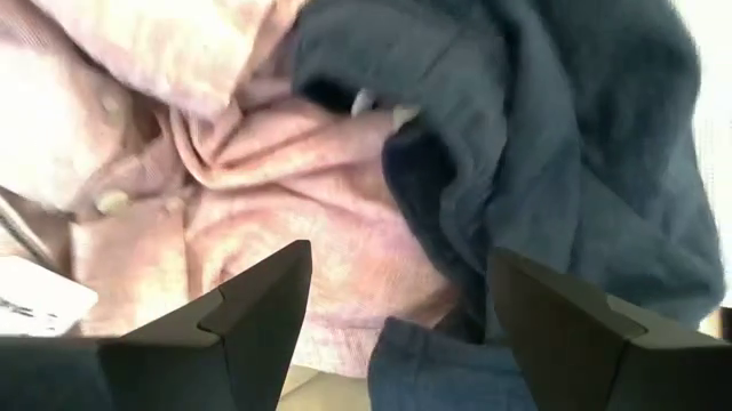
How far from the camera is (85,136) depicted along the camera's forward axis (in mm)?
156

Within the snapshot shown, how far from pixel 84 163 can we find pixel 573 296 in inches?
7.42

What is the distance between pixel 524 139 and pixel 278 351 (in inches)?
5.40

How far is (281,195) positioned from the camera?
0.647ft

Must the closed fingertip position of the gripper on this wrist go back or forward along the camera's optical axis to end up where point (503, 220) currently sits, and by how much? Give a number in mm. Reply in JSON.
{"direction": "forward", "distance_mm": 59}

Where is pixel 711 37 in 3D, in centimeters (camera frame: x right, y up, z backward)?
(28.4, 14.0, -30.3)

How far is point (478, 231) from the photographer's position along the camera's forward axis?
0.561 feet

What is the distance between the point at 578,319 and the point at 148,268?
0.20 metres

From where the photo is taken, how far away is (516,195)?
0.17 m

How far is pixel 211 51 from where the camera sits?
0.497ft

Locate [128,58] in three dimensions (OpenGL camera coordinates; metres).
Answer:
(-0.092, 0.058, -0.143)

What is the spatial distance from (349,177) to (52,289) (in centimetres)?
15.1

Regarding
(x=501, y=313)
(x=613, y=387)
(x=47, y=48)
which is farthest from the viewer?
(x=47, y=48)

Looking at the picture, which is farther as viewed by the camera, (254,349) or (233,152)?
(233,152)

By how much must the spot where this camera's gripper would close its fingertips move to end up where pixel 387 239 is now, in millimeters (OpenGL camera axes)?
(0, 2, -79)

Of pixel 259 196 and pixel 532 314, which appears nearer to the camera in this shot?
pixel 532 314

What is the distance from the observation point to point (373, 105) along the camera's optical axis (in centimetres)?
18.4

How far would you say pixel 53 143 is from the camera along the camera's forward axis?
15.1cm

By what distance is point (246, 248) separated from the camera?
0.20 meters

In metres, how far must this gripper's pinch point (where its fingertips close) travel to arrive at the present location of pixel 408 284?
0.08

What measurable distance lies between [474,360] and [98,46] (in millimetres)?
197

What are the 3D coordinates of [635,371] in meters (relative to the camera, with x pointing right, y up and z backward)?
(0.041, -0.025, -0.056)

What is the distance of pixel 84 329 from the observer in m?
0.18

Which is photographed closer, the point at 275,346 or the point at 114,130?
the point at 275,346

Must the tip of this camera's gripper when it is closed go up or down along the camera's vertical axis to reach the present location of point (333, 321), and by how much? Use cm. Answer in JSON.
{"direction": "down", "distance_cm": 4.1}

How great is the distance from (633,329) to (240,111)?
0.19 meters

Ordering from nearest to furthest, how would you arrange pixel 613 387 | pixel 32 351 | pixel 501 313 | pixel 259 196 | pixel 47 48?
pixel 32 351 → pixel 613 387 → pixel 501 313 → pixel 47 48 → pixel 259 196
